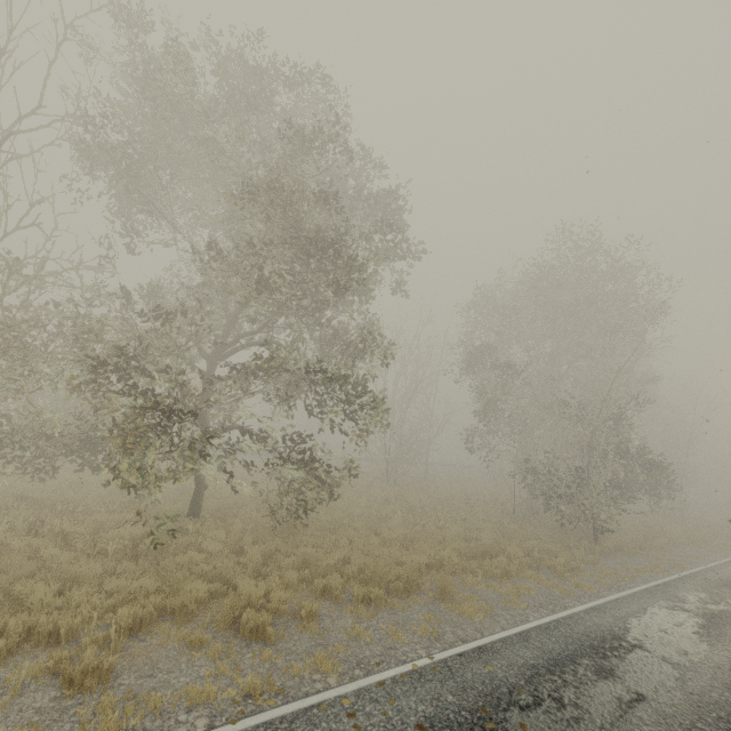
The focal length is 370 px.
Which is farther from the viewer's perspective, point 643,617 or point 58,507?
point 58,507

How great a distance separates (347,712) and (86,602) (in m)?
5.38

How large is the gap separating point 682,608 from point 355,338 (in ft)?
40.7

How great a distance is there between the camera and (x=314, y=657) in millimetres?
6516

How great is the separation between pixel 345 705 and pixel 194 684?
2206 mm

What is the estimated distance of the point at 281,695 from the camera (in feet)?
18.0

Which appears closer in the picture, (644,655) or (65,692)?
(65,692)

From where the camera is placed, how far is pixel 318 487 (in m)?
12.7

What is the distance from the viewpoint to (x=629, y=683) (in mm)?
6504

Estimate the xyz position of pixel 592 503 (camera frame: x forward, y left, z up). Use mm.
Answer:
(16375, -10158, -6166)

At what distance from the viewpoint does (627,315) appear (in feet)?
64.6

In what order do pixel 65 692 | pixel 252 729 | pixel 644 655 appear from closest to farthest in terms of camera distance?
pixel 252 729, pixel 65 692, pixel 644 655

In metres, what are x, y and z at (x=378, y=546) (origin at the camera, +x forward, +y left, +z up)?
(12.52, -0.45, -6.20)

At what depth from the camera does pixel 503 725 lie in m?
5.16

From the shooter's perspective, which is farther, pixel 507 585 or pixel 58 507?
pixel 58 507

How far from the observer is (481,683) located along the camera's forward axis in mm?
6059

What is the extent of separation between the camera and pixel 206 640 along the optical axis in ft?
21.2

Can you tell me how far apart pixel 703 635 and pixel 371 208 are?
14.9 metres

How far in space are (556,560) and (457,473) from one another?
1181 inches

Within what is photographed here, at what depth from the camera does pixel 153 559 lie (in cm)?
963

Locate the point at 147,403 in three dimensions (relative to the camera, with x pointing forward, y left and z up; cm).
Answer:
(818, 487, -86)

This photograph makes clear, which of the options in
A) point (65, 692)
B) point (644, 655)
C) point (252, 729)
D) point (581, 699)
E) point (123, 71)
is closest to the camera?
point (252, 729)
